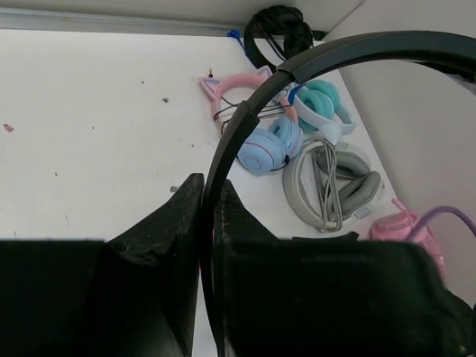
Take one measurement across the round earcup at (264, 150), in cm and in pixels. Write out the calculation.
Physical span ~ 7.9 cm
Endpoints: (250, 171), (275, 136)
Span in pixels = sqrt((275 - 250)**2 + (171 - 136)**2) = 43 px
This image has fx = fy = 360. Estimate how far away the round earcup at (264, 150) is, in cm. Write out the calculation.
Depth = focal length * physical span / span in pixels = 360 * 7.9 / 43 = 66.1 cm
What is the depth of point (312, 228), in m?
0.690
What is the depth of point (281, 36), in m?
0.877
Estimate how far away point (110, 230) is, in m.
0.502
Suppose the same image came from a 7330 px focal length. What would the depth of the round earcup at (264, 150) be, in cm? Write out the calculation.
Depth = focal length * physical span / span in pixels = 7330 * 7.9 / 43 = 1346.7 cm
